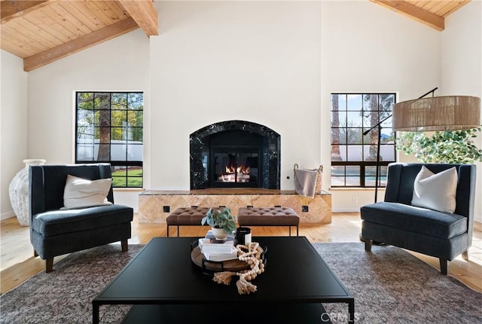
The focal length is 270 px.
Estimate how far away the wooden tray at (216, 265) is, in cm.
157.6
